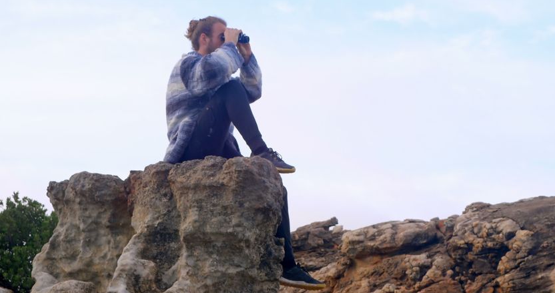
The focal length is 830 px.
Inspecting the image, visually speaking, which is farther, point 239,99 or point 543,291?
point 543,291

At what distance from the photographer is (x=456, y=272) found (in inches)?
488

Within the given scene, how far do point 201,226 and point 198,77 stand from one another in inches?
59.4

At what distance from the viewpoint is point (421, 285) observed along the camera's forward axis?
12.5 metres

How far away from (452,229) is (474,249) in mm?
818

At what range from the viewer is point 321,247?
14881 mm

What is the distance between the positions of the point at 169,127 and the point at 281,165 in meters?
1.26

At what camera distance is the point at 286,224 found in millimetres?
7667

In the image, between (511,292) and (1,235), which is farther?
(1,235)

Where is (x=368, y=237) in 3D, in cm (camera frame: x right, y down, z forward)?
(147, 148, 1340)

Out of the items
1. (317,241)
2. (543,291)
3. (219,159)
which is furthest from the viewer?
(317,241)

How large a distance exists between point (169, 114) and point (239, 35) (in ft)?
3.42

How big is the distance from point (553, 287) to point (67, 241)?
6659 mm

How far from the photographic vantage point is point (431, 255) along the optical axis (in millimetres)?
12851

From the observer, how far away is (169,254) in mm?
7255

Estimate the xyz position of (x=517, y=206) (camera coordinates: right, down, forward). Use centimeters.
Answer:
(366, 91, 1255)

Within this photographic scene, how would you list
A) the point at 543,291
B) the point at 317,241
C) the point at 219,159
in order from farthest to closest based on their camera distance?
1. the point at 317,241
2. the point at 543,291
3. the point at 219,159

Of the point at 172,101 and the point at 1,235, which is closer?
the point at 172,101

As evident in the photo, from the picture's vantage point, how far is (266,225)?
7069 mm

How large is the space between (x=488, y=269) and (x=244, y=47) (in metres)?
5.87

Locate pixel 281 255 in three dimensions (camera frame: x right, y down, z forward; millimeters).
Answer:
(38, 944, 7210)

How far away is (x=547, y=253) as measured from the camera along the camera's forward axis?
1158 centimetres

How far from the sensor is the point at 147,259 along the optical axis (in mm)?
7134
